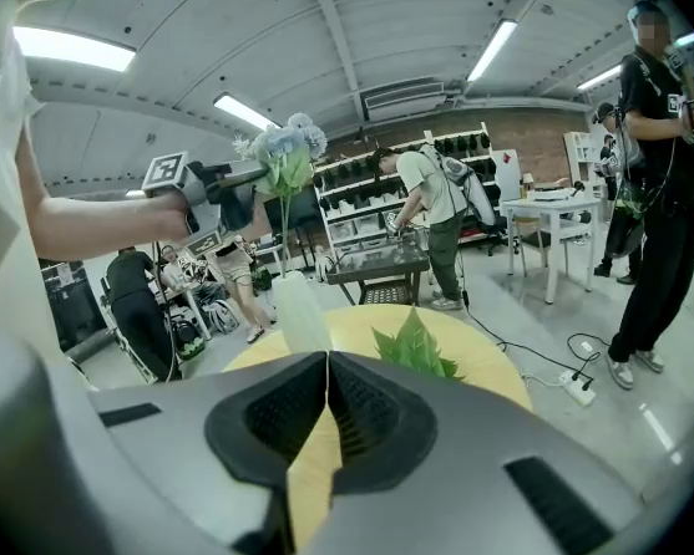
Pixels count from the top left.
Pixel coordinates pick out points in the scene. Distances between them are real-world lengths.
Report the point-to-point distance between point (266, 215) and point (481, 111). Round it. Tell me briefly. Answer: Close to 5.0 m.
How far does point (481, 111) lie from the point of view of this shot? Round it. Tell me briefly. Answer: Close to 2.4 m.
Based on this photo, what's the distance between point (178, 337) and point (178, 235)? Round it. Tell me briefly. Answer: Roughly 2.3 m in a straight line.
